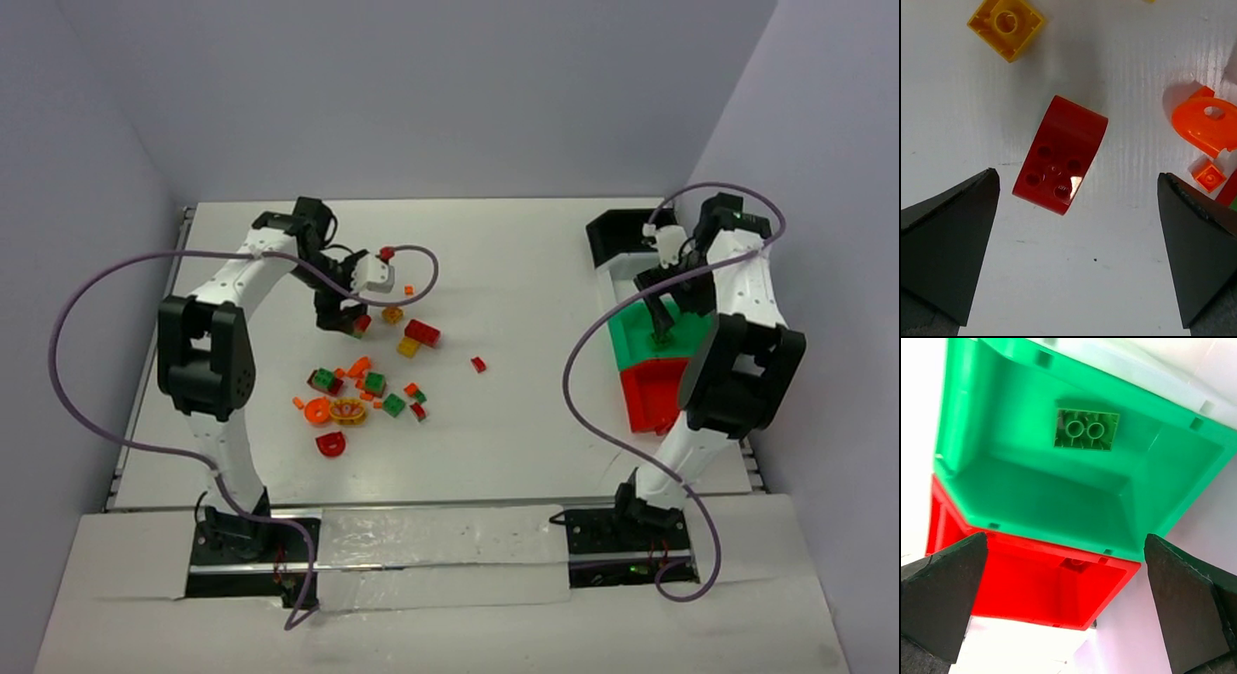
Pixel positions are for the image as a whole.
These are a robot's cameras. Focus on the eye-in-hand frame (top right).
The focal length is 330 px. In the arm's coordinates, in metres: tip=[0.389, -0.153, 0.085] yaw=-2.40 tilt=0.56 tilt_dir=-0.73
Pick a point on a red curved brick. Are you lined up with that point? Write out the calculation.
Red curved brick: at (1060, 152)
Going straight down, the gripper lands at: (1081, 160)
Offset right in the picture ≈ -0.011 m
Offset up in the picture ≈ 0.004 m
Picture right, in the arm's axes = (cos(yaw), sin(yaw)) = (cos(-2.40), sin(-2.40)) = (-0.737, -0.675)
Picture up, in the arm's axes = (-sin(yaw), cos(yaw)) = (0.675, -0.737)
Move = offset right × picture right + offset up × picture up = -0.011 × (-0.737, -0.675) + 0.004 × (0.675, -0.737) = (0.011, 0.004) m
Goal = tip + move = (0.389, -0.153) + (0.011, 0.004) = (0.400, -0.149) m
Distance to move = √(0.011² + 0.004²) = 0.012 m
Lined up (within 0.02 m)? 0.012 < 0.02, so yes
